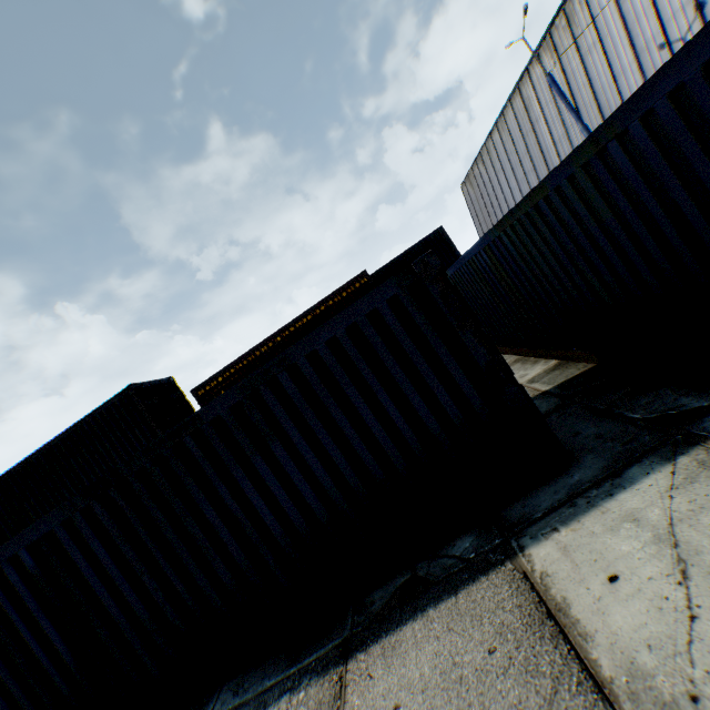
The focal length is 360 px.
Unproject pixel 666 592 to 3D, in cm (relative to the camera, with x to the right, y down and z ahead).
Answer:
(209, 160, 239)

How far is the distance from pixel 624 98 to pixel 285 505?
78.5 feet

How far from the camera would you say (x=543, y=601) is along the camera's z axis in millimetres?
2861

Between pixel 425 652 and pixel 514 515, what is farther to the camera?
pixel 514 515

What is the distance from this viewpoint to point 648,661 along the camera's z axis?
2.12 meters

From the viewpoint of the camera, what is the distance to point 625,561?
275 centimetres

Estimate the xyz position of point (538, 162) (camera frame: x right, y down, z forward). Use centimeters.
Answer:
(1320, -1383, 2552)

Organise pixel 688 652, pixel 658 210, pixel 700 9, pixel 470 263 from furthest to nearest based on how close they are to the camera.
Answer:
pixel 700 9, pixel 470 263, pixel 658 210, pixel 688 652

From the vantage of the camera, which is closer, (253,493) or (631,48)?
(253,493)

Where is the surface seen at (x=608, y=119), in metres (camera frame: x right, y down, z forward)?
(2.39, -2.22, 3.35)

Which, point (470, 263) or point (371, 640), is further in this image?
point (470, 263)

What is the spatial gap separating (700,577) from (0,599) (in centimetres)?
755

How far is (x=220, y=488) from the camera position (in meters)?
4.47

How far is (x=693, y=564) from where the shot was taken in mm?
2443

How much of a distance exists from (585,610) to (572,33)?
2676 centimetres

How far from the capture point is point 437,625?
10.8 feet

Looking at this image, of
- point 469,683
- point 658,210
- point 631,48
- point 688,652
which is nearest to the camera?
point 688,652

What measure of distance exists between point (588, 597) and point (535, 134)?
29.9 m

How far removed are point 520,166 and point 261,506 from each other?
104ft

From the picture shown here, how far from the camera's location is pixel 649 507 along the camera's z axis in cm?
304

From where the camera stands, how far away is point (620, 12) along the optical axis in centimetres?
1600

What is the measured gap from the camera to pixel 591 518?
3301 mm

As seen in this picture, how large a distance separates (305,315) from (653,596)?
1865 cm
